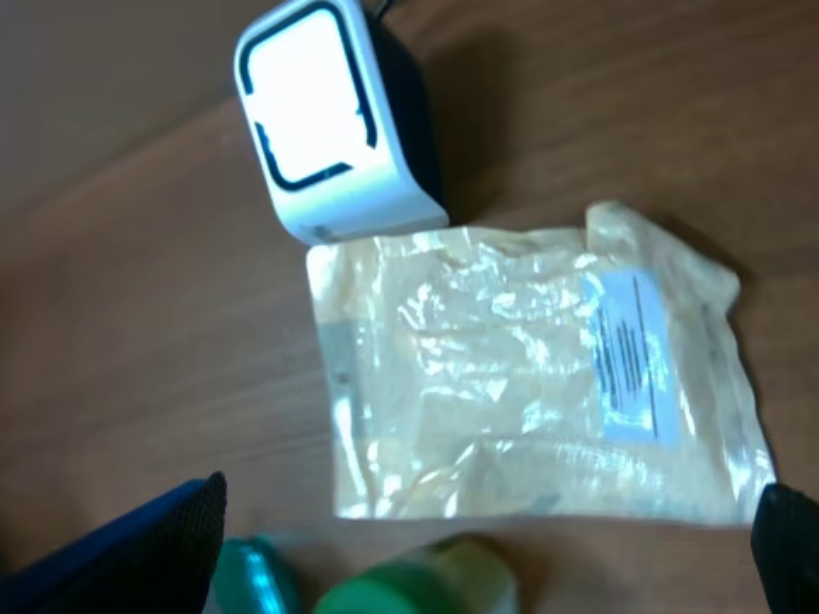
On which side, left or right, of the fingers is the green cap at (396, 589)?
left
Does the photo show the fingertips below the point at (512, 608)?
No
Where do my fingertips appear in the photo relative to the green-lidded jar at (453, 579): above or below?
Above
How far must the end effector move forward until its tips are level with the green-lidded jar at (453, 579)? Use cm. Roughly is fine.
9
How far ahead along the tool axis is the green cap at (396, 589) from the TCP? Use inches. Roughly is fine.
3
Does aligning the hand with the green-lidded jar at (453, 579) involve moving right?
No
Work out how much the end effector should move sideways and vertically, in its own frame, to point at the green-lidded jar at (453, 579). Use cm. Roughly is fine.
left: 2; down: 13
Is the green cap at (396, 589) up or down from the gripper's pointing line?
down
